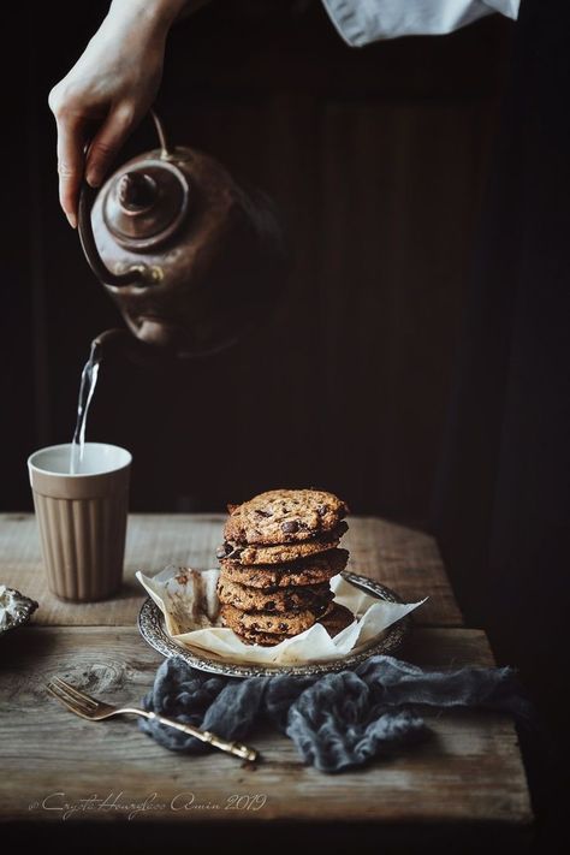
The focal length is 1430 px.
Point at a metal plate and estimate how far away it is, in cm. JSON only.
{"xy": [249, 669], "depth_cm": 92.8}
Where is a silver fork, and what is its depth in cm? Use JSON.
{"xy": [108, 711], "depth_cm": 91.0}
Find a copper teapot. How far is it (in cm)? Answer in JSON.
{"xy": [182, 250], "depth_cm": 116.8}
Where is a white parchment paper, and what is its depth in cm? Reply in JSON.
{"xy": [220, 641], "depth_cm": 95.0}
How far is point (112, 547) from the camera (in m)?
1.09
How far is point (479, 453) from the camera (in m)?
1.44
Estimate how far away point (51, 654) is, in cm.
99.5
